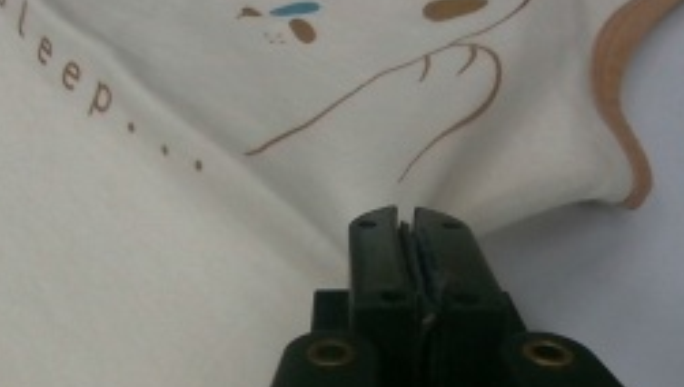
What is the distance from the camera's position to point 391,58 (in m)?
0.197

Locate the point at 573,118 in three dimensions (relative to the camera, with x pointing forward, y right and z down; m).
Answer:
(0.179, 0.069, -0.022)

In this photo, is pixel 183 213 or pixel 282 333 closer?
pixel 282 333

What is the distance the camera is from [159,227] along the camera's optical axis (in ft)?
0.551

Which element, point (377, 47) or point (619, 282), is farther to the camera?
point (377, 47)

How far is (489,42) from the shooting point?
19.8cm

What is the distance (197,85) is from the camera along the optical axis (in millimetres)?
195

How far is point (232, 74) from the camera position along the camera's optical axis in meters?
0.198

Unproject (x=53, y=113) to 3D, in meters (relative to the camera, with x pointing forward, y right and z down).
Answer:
(0.193, -0.093, -0.026)

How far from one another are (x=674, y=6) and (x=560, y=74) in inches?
2.33

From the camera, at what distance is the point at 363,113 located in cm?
18.1

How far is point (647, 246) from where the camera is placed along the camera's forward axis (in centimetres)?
16.1

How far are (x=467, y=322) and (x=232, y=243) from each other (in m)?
0.098

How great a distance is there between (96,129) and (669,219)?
0.566ft

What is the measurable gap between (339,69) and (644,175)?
0.322 ft

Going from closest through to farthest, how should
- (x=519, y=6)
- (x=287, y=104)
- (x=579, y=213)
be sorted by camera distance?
(x=579, y=213)
(x=287, y=104)
(x=519, y=6)

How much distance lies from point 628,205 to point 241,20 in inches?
5.56

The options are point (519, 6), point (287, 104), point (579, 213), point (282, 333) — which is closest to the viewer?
point (282, 333)

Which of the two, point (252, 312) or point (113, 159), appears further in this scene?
point (113, 159)

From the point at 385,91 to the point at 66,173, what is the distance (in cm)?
10.0

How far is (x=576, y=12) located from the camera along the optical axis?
0.207 metres

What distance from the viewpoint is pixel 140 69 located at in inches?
7.76

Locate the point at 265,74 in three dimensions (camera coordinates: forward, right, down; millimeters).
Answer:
(197, -25, -39)
